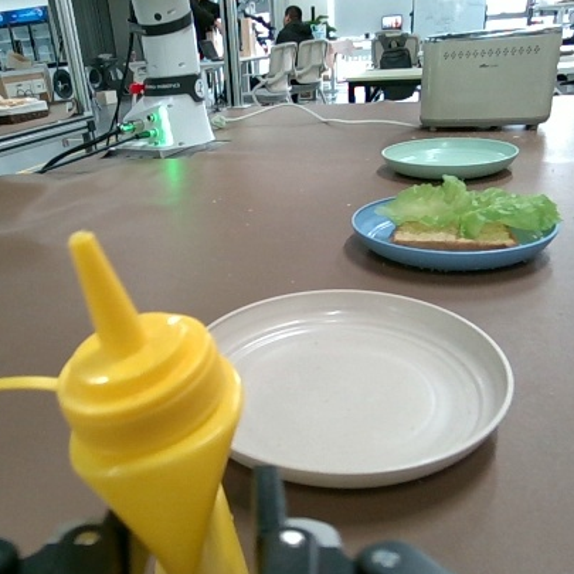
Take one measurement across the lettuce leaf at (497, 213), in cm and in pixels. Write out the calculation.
Real size ≈ 14.9 cm
Opposite edges: (399, 195), (555, 224)
Apparent size = √((555 − 399)² + (224 − 195)²) = 159 px
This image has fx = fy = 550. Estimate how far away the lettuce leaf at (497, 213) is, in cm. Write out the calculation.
Distance from the camera = focal length × real size ÷ apparent size = 550 × 14.9 ÷ 159 = 51.5 cm
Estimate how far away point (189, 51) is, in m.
1.107
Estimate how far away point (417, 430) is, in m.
0.301
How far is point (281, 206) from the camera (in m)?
0.736
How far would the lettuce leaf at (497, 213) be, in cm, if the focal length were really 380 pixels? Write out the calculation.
Distance from the camera = focal length × real size ÷ apparent size = 380 × 14.9 ÷ 159 = 35.6 cm
